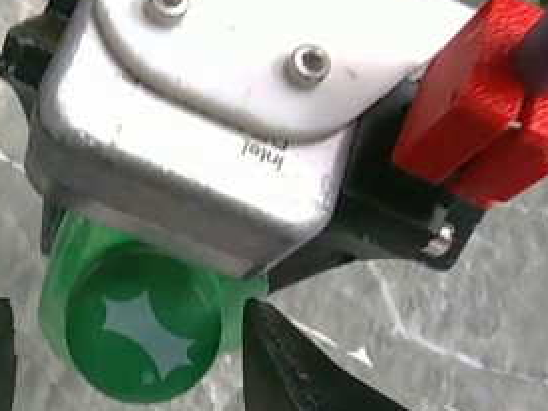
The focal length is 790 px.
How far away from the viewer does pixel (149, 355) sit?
154 mm.
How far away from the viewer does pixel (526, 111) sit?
94 mm.
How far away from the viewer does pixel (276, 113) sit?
102 mm.
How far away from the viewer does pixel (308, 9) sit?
107 mm.
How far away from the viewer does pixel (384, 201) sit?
107 mm.
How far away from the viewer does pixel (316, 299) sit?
545 mm.
